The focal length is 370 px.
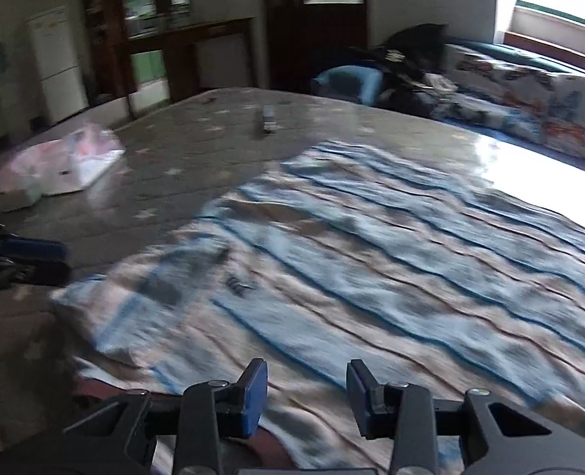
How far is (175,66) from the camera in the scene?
119.73 inches

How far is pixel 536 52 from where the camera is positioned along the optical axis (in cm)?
163.5

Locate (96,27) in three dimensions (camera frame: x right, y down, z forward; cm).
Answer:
(-248.4, -275.5, 367.4)

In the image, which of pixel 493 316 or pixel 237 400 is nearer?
pixel 237 400

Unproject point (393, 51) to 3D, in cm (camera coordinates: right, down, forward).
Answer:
(46.2, -89.4, 155.0)

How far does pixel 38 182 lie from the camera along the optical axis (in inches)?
17.28

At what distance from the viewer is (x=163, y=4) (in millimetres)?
2919

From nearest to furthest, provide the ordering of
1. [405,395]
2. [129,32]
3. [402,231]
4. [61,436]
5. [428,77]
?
1. [61,436]
2. [405,395]
3. [402,231]
4. [428,77]
5. [129,32]

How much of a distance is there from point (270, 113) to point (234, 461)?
0.561m

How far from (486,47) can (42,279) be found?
2.062m

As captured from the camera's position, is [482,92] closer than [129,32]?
Yes

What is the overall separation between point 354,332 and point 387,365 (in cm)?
3.4

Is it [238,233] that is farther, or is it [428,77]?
[428,77]

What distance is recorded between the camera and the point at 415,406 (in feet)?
0.263

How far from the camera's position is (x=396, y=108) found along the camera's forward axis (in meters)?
1.491

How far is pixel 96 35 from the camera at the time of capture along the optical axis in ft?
12.325

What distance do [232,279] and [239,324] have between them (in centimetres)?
4.8

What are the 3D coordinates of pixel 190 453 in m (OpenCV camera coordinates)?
(-0.020, 0.040, 0.059)

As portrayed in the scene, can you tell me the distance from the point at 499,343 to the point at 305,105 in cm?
55.3

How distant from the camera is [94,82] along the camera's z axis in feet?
13.512

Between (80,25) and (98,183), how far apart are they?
4884 millimetres

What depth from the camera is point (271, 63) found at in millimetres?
2619

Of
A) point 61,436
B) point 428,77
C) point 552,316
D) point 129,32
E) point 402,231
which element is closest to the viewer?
point 61,436
